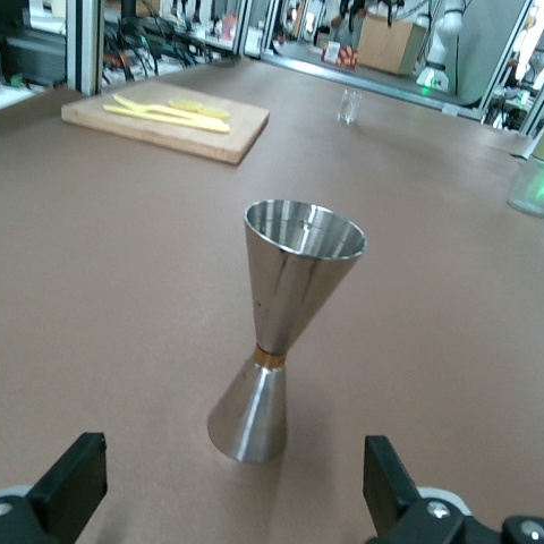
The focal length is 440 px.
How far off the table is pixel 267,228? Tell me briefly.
Its height is 0.106m.
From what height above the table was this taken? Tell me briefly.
The camera is at 0.178m.
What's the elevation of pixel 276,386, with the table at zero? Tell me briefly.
It's 0.034m up.
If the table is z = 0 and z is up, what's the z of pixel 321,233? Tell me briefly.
It's 0.106m up.
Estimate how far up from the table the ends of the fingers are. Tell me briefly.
I'd estimate 0.041m.
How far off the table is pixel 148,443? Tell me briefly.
It's 0.000m up.
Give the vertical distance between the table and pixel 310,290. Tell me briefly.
It's 0.098m up.
